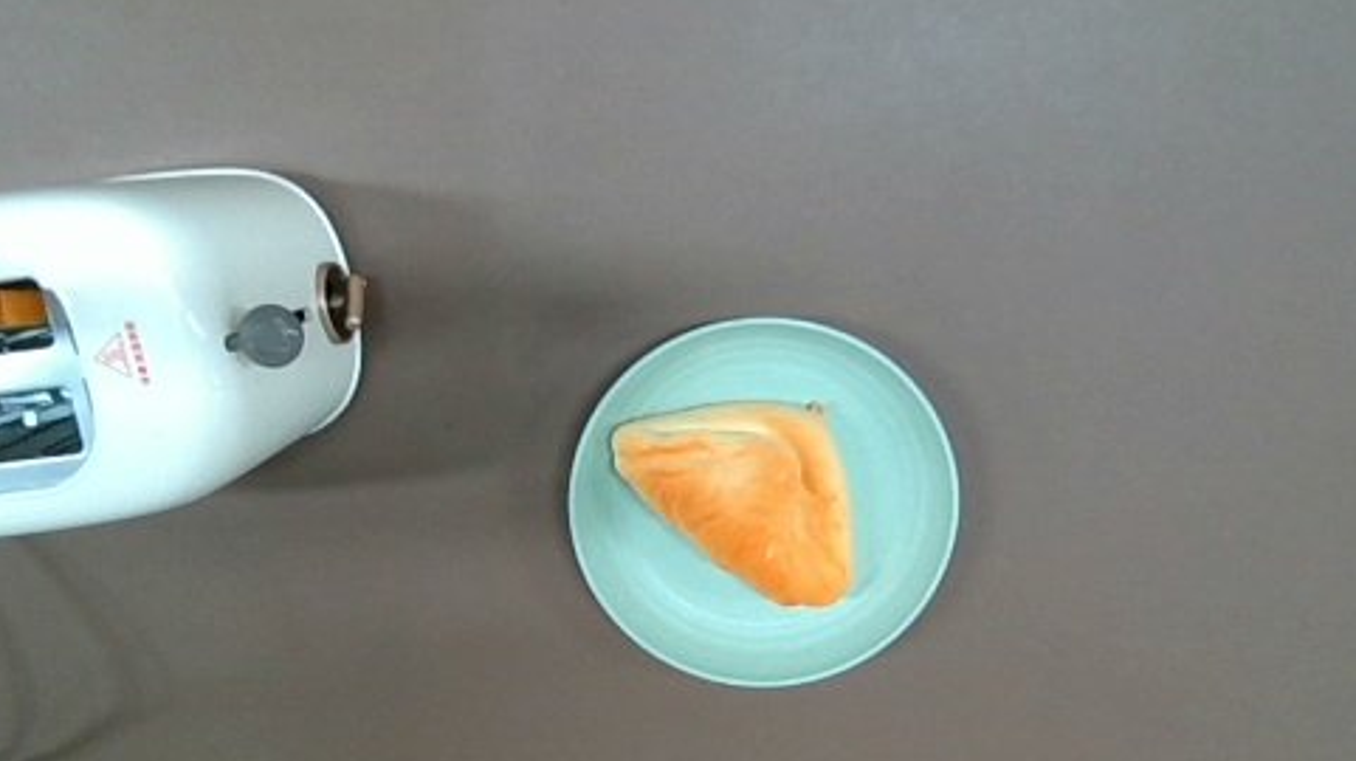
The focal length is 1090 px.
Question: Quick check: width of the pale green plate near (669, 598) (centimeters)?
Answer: 20.0cm

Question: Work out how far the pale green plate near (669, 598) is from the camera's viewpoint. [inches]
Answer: 23.0in

